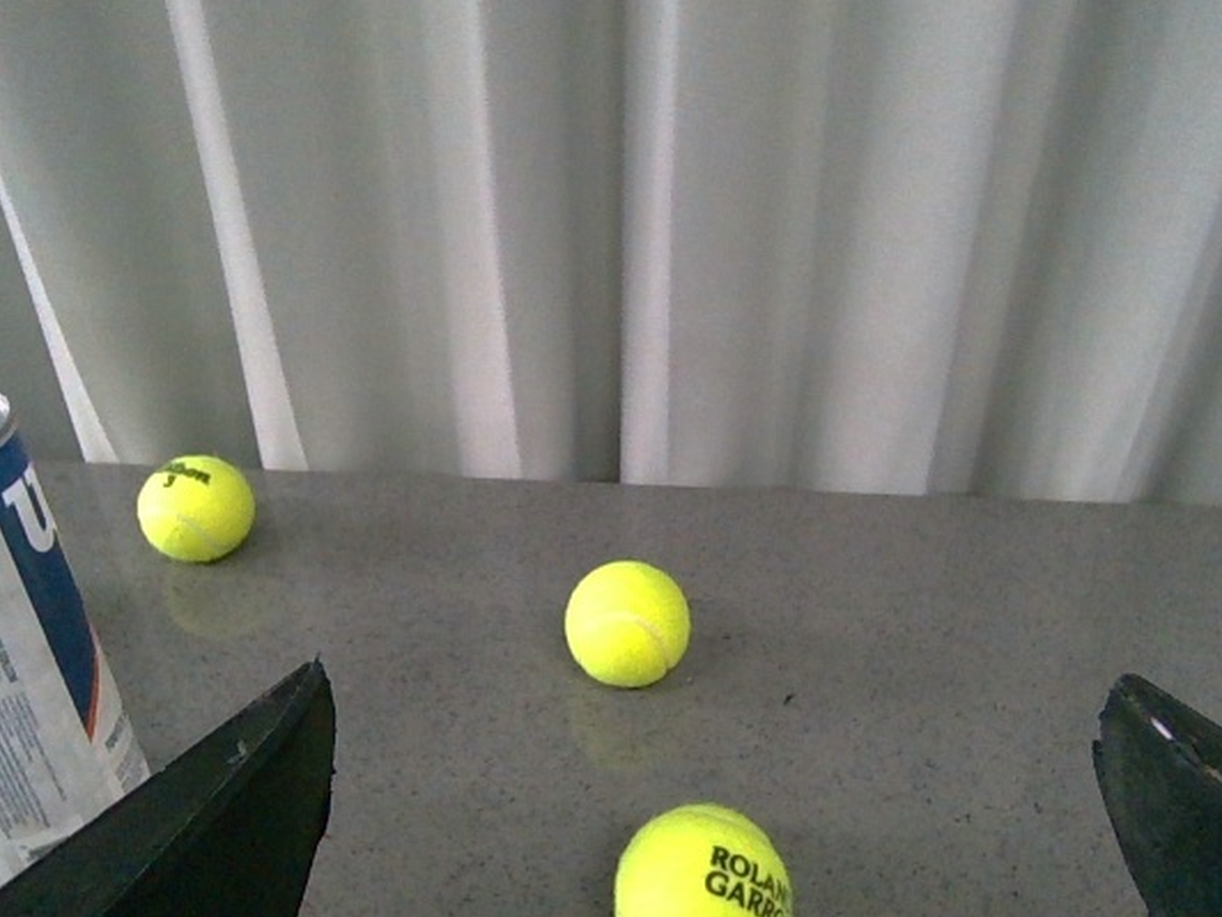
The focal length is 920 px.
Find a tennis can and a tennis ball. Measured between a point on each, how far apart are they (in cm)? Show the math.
Tennis can: at (14, 743), depth ~ 32.1 cm
Tennis ball: at (704, 897), depth ~ 32.8 cm
Gap in the image plane ~ 25.1 cm
Depth gap = 32.8 - 32.1 = 0.7 cm
Total distance = sqrt(gap in the image plane**2 + depth gap**2) = sqrt(25.1**2 + 0.7**2) = 25.1 cm
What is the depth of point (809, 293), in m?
0.66
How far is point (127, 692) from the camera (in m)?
0.50
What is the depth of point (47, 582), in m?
0.32
